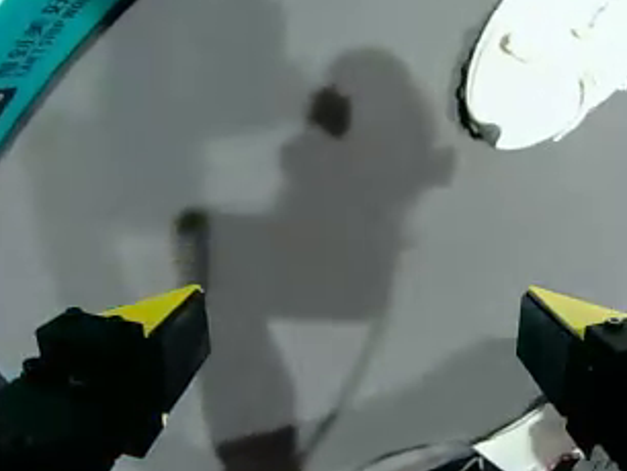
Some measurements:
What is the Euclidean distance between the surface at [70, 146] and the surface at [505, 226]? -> Close to 16.2 in.
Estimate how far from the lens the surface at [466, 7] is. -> Around 11.6 in.
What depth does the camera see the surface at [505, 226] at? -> Looks like 14.4 in.
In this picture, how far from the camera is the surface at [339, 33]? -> Looks like 12.3 in.
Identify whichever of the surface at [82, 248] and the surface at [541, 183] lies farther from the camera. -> The surface at [82, 248] is the farther one.
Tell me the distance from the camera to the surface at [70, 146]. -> Looks like 14.2 in.
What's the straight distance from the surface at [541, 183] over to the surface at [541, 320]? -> Straight line: 11.8 in.
